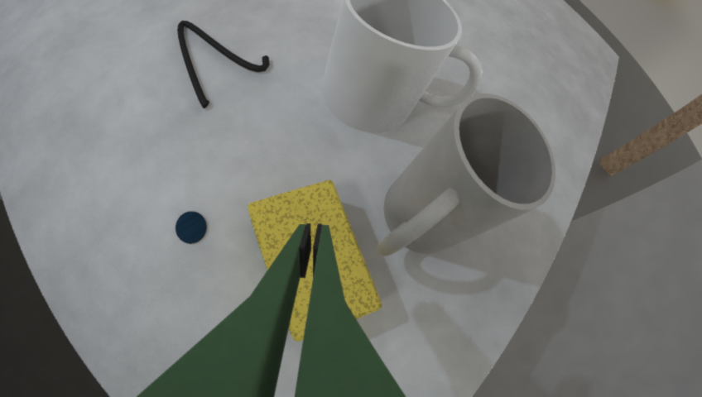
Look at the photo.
Looking at this photo, would you say the mug at pixel (445, 167) is nearer to the camera than the sponge at pixel (314, 209)?
Options: No | Yes
Yes
Tell me the distance from the viewpoint to point (198, 211).
Options: 50mm | 225mm | 479mm | 106mm
225mm
Which of the coin at pixel (190, 227) and point (209, 69) is the camera farther from?
Options: point (209, 69) | the coin at pixel (190, 227)
point (209, 69)
Distance of point (113, 294) from the lens?
Options: 38mm | 189mm | 65mm | 111mm
189mm
